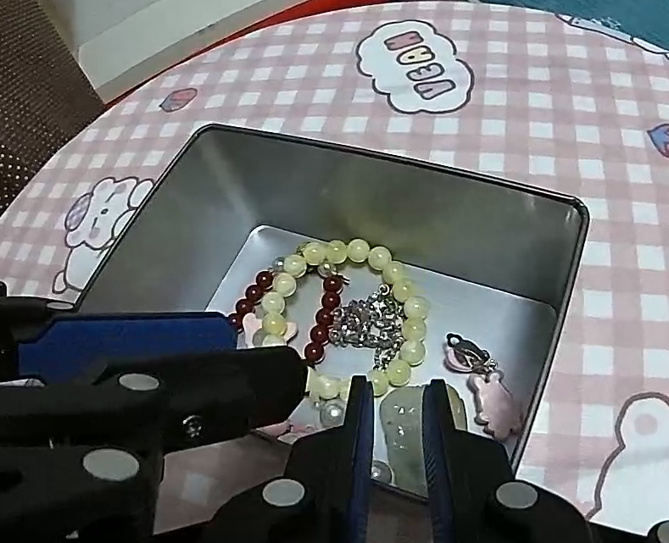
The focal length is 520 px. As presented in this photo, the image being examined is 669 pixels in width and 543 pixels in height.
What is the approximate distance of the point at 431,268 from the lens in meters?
0.211

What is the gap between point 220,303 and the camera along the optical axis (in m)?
0.230

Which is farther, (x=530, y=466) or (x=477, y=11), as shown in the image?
(x=477, y=11)

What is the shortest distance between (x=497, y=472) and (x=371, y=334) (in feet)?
0.391

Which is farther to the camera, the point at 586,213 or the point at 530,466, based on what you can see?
the point at 530,466

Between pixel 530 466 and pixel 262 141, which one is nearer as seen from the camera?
pixel 530 466

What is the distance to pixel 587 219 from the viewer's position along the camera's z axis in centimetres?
13.3

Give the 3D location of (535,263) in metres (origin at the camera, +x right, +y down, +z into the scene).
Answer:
(0.070, -0.003, 0.173)

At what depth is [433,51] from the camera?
0.294 metres

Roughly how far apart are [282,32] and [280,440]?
0.275 meters

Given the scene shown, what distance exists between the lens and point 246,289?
0.758 feet

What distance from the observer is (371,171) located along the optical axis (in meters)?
0.173

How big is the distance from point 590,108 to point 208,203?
0.197 m

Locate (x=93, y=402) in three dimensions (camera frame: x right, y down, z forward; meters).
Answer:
(-0.035, 0.019, 0.068)

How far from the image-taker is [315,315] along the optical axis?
8.27 inches

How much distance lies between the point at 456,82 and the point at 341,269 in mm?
133

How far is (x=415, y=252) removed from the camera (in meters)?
0.207

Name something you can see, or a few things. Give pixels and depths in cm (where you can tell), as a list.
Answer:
- pink charm (493, 400): 17.5 cm
- dark red bead bracelet (329, 307)
- silver metal tin (387, 175): 17.1 cm
- pale yellow bead bracelet (302, 264)
